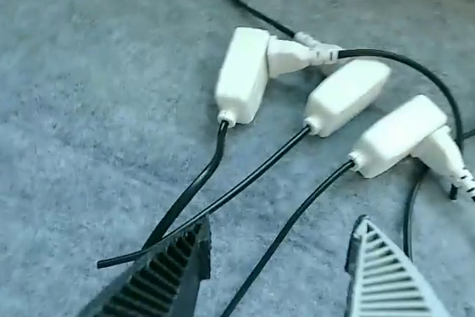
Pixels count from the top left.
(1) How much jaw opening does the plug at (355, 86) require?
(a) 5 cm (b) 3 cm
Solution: b
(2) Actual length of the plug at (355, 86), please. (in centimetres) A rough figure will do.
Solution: 6 cm
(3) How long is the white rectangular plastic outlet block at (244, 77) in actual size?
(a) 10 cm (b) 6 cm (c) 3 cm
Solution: b
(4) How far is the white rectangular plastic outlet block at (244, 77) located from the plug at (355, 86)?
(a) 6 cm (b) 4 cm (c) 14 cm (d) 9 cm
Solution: a
